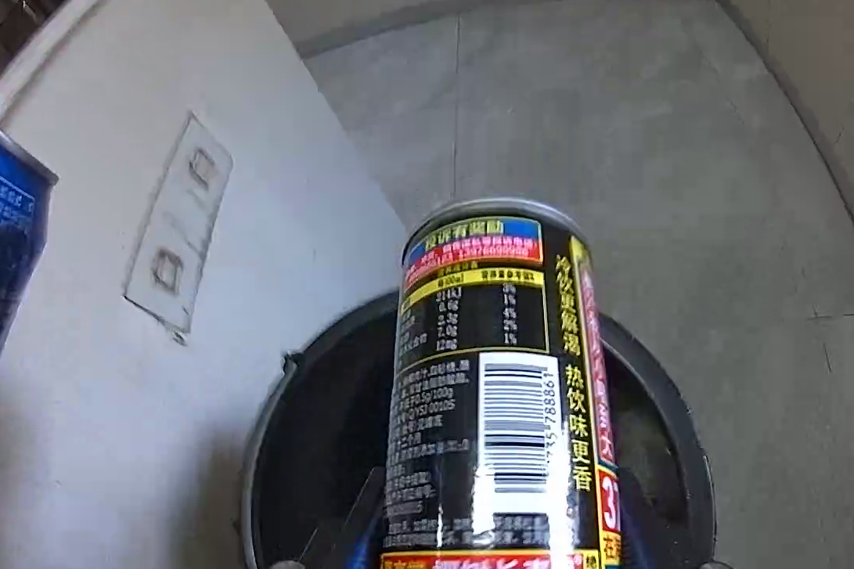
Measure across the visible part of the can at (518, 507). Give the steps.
Physical size ≈ 4.5 cm
Endpoints: (385, 507), (618, 507)
Apparent size = 618 - 385 = 233 px
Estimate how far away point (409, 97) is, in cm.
131.1
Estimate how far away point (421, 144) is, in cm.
122.7
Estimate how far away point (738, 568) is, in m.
0.750
